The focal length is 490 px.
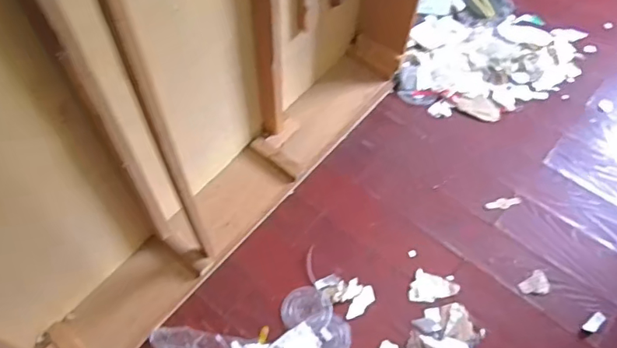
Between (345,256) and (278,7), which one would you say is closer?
(278,7)

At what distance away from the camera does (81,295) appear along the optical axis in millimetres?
1299

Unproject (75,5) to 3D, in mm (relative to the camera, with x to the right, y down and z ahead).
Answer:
(-365, -262, 766)

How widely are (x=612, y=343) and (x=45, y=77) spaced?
4.899 ft

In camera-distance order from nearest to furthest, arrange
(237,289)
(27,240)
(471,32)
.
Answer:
1. (27,240)
2. (237,289)
3. (471,32)

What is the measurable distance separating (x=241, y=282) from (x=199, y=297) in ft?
0.414

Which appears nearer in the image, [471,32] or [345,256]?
[345,256]

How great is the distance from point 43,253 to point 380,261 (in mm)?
913

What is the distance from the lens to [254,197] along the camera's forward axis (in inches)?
59.75

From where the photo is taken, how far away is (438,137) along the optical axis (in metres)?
1.688

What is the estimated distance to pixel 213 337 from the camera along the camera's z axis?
4.183ft

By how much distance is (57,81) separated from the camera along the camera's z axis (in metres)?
0.874

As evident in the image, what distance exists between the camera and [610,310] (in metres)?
1.396

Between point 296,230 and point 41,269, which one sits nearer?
point 41,269

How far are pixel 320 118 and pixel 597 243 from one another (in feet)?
2.943

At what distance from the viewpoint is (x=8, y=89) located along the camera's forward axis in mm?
926

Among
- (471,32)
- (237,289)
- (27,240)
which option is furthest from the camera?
(471,32)

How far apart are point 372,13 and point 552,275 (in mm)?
945

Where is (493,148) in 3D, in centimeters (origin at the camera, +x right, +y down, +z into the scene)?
(58.1, -7.4, 166.0)

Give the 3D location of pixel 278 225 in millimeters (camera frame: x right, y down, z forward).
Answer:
(-94, 156, 1463)

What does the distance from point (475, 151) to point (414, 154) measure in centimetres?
19.0

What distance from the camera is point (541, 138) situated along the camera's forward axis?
1.698 m

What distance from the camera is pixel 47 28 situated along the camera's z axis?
77.7 centimetres
